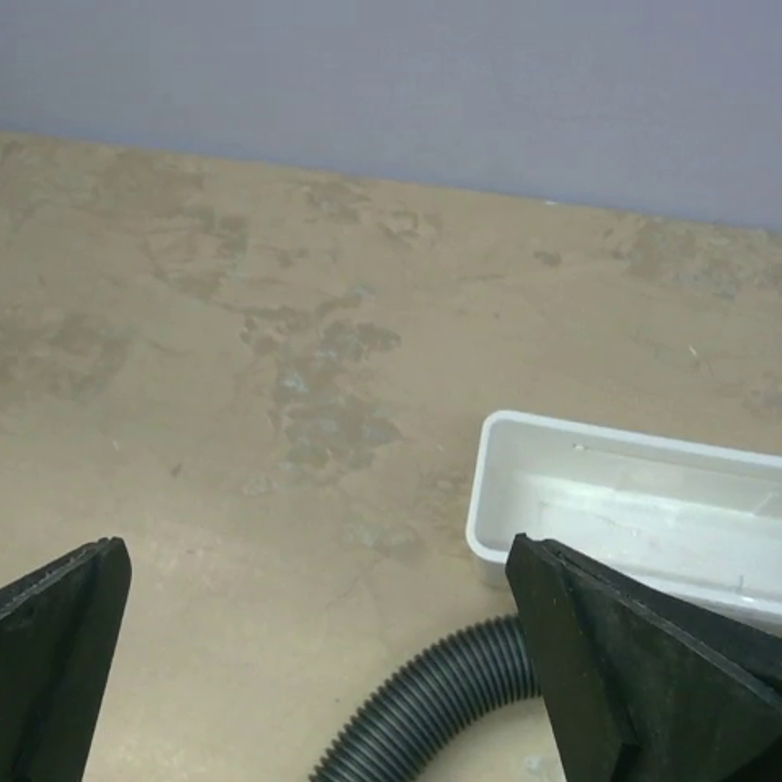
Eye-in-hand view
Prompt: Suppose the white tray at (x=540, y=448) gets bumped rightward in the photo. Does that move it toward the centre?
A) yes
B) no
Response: B

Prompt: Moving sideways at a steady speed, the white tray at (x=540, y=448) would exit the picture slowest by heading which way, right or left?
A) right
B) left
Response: B

